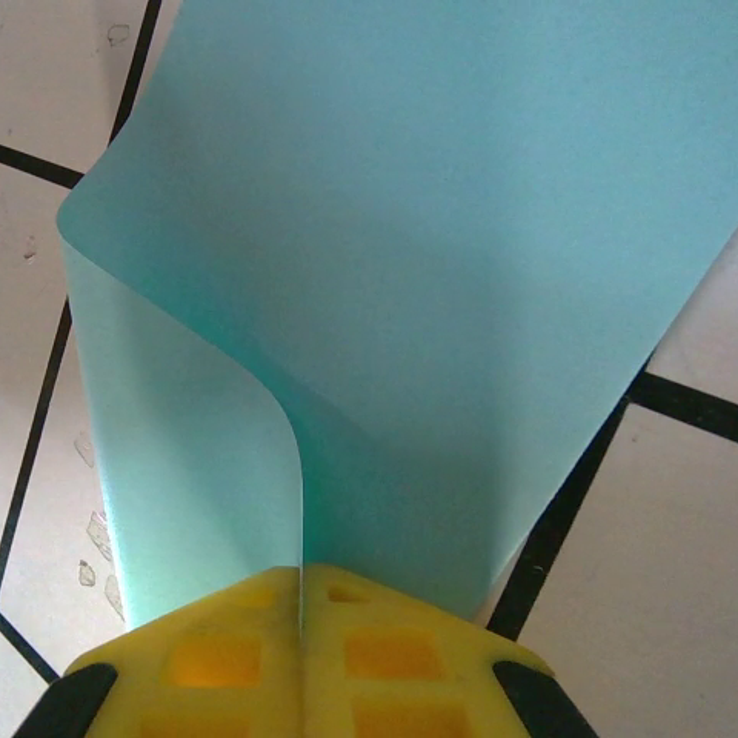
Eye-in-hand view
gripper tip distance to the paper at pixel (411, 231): 2.3 in
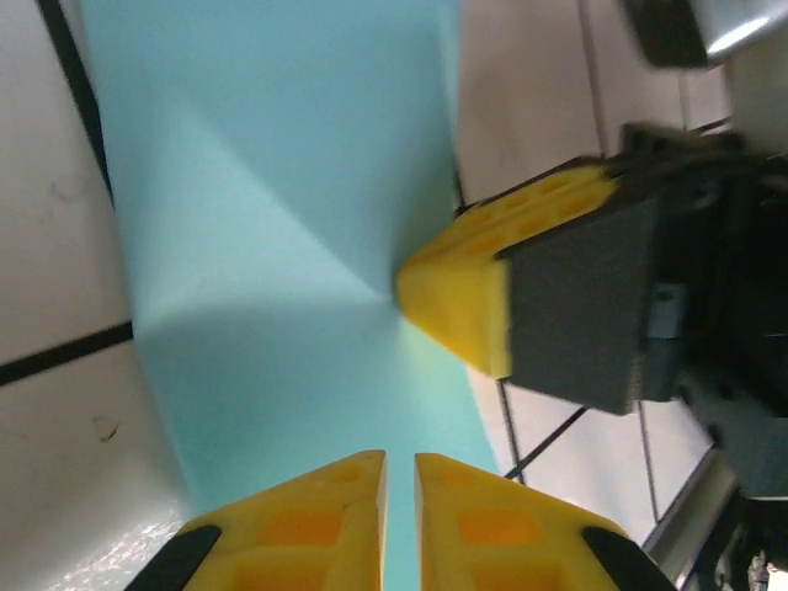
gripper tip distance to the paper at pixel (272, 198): 2.8 in
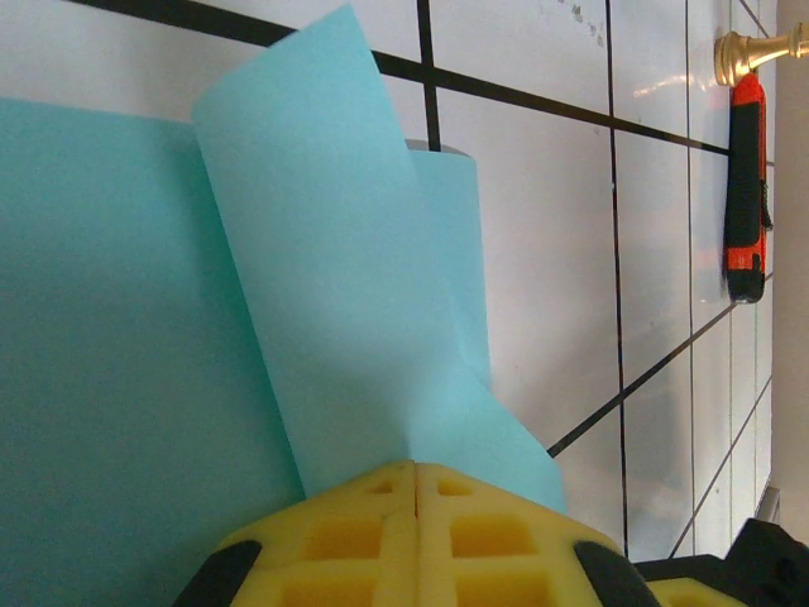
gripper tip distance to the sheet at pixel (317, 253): 1.9 in
